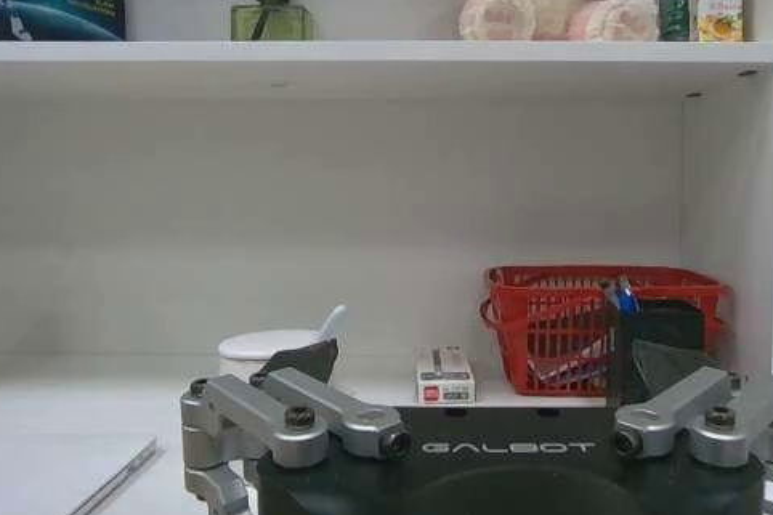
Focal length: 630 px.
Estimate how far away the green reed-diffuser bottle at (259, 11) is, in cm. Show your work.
Actual size ≈ 8.9 cm
Endpoints: (231, 12), (306, 10)
Size in pixels = √((306 − 231)² + (12 − 10)²) = 75 px
Distance from the camera = focal length × actual size / size in pixels = 630 × 8.9 / 75 = 74.8 cm
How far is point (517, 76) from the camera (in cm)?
61.4
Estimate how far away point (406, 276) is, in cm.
78.1
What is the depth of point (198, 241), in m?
0.781
